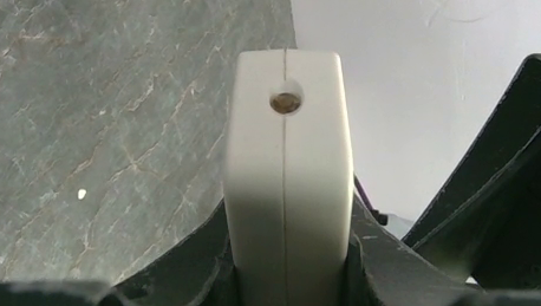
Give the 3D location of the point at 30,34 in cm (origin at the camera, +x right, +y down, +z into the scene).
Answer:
(-13.3, -6.6, 28.5)

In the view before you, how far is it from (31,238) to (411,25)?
57.3 cm

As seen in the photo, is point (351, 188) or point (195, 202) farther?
point (195, 202)

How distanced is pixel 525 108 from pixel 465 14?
556 millimetres

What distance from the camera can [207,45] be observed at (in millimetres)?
480

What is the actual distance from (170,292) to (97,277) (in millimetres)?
304

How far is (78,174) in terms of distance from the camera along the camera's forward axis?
0.329 m

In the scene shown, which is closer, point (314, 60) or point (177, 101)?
point (314, 60)

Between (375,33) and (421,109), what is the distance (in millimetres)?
138

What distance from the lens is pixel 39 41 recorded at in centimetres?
29.3

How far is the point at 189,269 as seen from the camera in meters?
0.084

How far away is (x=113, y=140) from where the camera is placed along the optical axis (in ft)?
1.181

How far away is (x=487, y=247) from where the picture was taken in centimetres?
19.9

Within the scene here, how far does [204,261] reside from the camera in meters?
0.088

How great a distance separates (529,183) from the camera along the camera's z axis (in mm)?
185

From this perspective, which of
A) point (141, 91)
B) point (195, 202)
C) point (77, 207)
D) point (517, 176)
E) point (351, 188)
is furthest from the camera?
point (195, 202)

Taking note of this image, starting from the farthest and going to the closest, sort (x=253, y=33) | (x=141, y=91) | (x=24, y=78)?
(x=253, y=33) > (x=141, y=91) > (x=24, y=78)

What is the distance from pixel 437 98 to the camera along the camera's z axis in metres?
0.746

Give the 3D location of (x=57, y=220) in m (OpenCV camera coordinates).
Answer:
(-0.127, 0.040, 0.314)

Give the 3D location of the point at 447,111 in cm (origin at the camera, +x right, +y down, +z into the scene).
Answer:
(26.8, -6.3, 75.2)

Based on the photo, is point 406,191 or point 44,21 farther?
point 406,191

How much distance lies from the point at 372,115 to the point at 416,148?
0.292 feet

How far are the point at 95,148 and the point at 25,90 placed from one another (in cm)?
6.8
